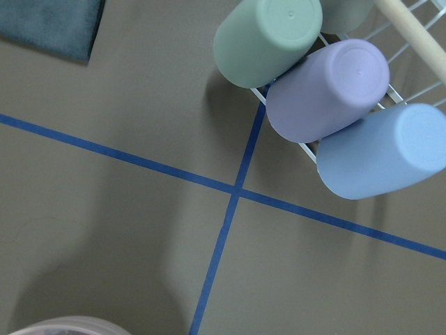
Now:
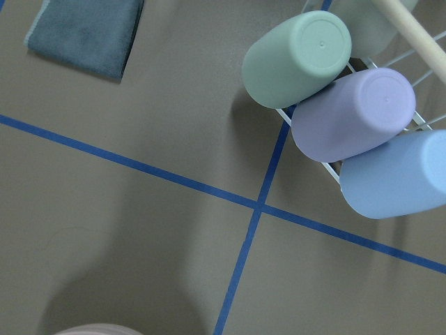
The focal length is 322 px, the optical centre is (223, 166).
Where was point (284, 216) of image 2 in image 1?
[262, 200]
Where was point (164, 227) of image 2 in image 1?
[138, 215]
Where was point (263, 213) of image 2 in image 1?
[240, 198]
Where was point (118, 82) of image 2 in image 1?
[85, 64]
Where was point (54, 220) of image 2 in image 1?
[21, 211]
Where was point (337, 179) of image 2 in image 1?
[314, 160]
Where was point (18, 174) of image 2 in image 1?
out of view
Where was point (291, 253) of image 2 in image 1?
[270, 238]
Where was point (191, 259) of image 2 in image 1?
[168, 247]
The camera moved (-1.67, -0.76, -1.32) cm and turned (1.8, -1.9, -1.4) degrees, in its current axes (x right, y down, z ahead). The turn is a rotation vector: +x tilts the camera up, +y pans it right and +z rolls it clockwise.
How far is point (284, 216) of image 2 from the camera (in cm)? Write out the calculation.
In image 1: (262, 200)
Lens distortion: small
With the camera's turn undone = (262, 200) rotated by (-1.8, 1.9, 1.4) degrees = (272, 212)
Disparity in x = 272 - 284 = -12 px
Pixels from centre = 272 - 223 = 49 px
Depth = (focal length * move right - pixels from centre * move ahead) / disparity = (322 * (-1.67) - 49 * (-1.32)) / (-12) = (-537.74 - (-64.68)) / (-12) = -473.06 / (-12) = 39.4 cm
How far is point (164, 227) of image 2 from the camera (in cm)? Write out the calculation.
In image 1: (138, 215)
Lens distortion: small
With the camera's turn undone = (138, 215) rotated by (-1.8, 1.9, 1.4) degrees = (148, 223)
Disparity in x = 148 - 164 = -16 px
Pixels from centre = 148 - 223 = -75 px
Depth = (focal length * move right - pixels from centre * move ahead) / disparity = (322 * (-1.67) - (-75) * (-1.32)) / (-16) = (-537.74 - 99) / (-16) = -636.74 / (-16) = 39.8 cm
